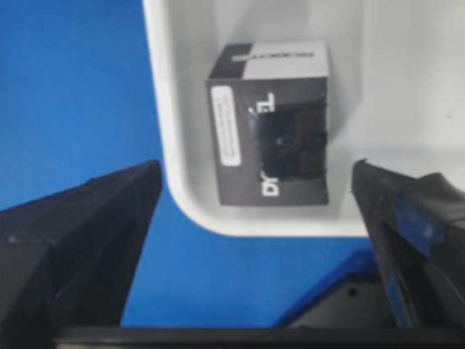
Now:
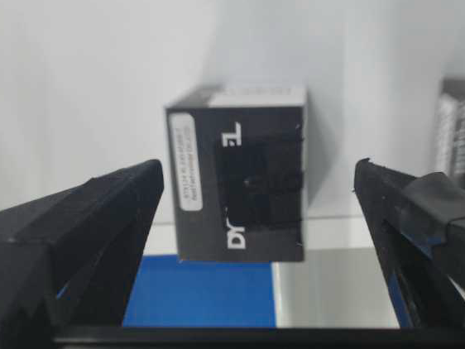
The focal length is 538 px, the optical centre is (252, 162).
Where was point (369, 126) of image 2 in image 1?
out of view
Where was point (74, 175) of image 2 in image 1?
out of view
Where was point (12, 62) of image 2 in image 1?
out of view
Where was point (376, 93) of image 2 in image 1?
out of view
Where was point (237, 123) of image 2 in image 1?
moved
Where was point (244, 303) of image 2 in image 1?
out of view
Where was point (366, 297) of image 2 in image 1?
out of view
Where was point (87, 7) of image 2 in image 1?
out of view
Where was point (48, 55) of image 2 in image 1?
out of view
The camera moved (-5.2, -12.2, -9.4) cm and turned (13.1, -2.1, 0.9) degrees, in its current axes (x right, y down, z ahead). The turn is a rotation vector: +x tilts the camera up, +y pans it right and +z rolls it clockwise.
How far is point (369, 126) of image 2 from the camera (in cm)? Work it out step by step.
Match in image 1: out of view, so can't triangulate
Estimated depth ≈ 23.5 cm
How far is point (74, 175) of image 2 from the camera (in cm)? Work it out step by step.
Match in image 1: out of view, so can't triangulate
Estimated depth ≈ 25.8 cm
